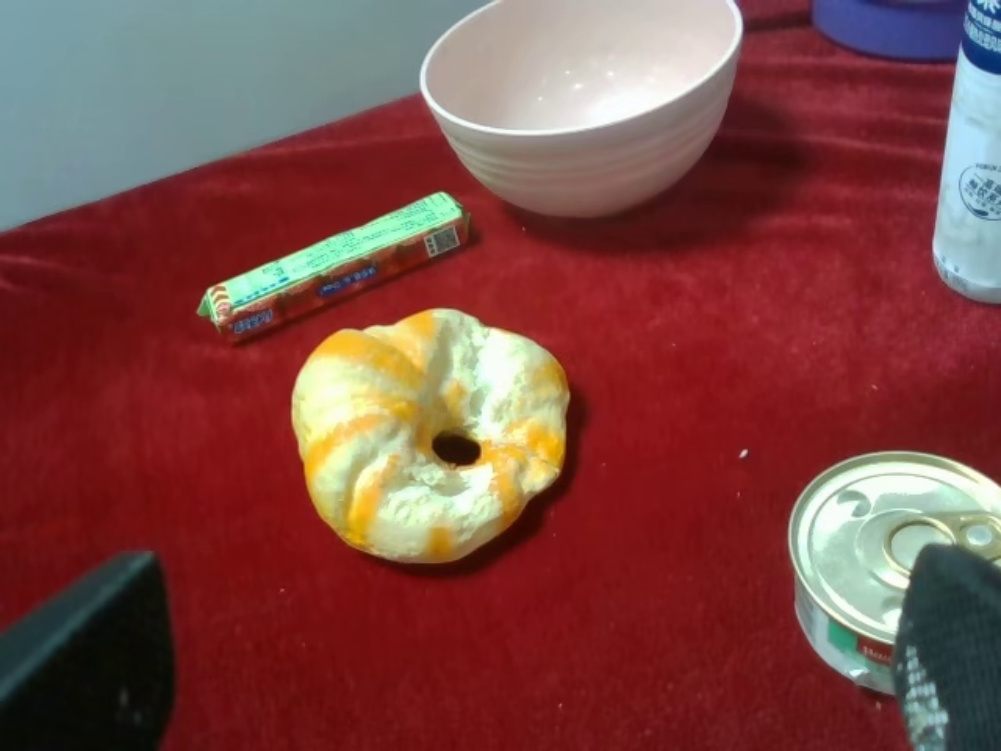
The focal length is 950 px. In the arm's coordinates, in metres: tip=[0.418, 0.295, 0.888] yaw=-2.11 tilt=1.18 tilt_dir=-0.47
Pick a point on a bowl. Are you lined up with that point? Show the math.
Bowl: at (593, 155)
Where the gripper would land if lowered straight down: below the image
Gap right in the image ≈ 0.015 m
Gap up in the image ≈ 0.281 m
Image right, in the arm's axes = (cos(yaw), sin(yaw)) = (cos(-2.11), sin(-2.11)) = (-0.513, -0.858)
Image up, in the arm's axes = (-sin(yaw), cos(yaw)) = (0.858, -0.513)
Move = gap right × image right + gap up × image up = 0.015 × (-0.513, -0.858) + 0.281 × (0.858, -0.513) = (0.233, -0.157) m
Target = tip + move = (0.418, 0.295) + (0.233, -0.157) = (0.651, 0.138) m
Length of the move = √(0.233² + (-0.157)²) = 0.281 m
Lined up (within 0.02 m)? 0.281 ≥ 0.02, so no
